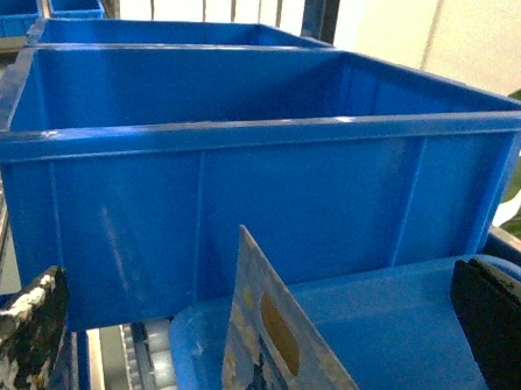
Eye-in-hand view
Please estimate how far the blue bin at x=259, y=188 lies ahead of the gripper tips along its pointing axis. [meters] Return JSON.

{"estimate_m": 0.226}

